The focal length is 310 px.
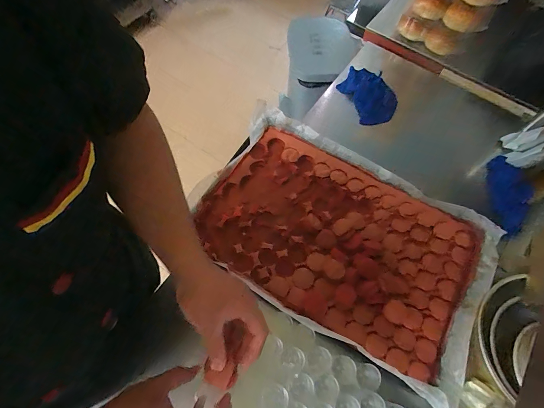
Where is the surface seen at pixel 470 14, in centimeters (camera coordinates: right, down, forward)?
(53.7, -51.2, 83.5)

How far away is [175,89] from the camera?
189.6cm

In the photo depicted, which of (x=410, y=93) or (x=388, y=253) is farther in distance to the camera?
(x=410, y=93)

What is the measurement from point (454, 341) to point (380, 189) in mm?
340

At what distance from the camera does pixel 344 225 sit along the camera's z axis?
0.689 m

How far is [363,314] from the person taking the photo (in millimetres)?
608

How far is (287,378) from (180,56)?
1.911m

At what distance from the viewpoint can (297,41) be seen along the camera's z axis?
1405 mm

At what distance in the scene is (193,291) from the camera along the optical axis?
1.207ft

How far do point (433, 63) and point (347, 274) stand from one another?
0.746 meters

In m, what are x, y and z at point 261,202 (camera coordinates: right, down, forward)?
(-0.025, -0.004, 0.716)

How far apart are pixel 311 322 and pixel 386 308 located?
0.516ft

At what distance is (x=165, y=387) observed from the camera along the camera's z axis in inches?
14.77

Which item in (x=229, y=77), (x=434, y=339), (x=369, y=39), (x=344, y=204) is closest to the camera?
(x=434, y=339)

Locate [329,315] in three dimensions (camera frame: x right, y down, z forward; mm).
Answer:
(113, 218, 606)

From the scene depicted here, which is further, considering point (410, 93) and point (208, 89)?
point (208, 89)

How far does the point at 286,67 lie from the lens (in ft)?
6.005

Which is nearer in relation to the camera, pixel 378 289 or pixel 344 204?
pixel 378 289

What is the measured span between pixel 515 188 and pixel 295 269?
61.1cm

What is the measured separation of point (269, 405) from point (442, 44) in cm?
104.1

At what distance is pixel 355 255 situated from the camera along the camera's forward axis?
2.149 ft

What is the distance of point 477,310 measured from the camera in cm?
62.5

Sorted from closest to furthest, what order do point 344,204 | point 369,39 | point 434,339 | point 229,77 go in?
point 434,339 → point 344,204 → point 369,39 → point 229,77
